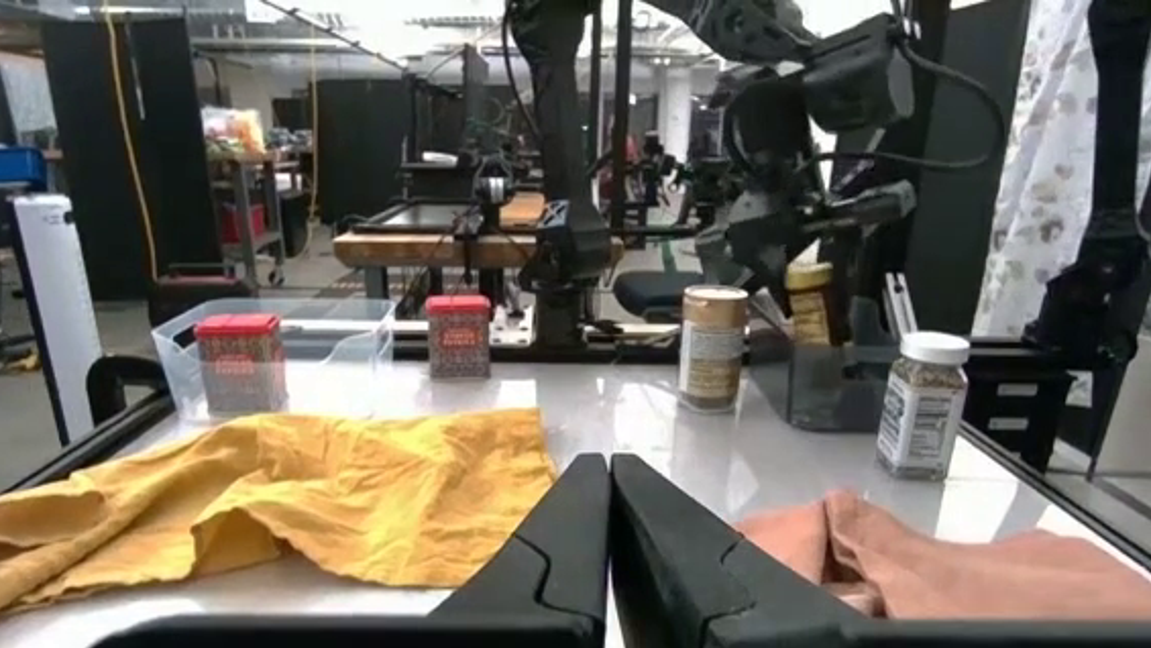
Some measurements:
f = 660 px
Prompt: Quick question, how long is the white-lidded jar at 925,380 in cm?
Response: 11.1cm.

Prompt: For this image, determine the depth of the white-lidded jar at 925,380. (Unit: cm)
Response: 47.7cm.

